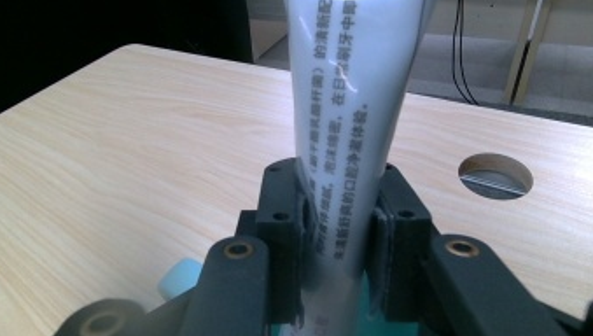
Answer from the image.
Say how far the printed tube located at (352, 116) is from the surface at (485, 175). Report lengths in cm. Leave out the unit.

27.7

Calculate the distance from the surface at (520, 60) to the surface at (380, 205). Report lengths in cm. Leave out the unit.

153.2

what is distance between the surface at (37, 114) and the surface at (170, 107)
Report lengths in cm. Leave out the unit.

18.2

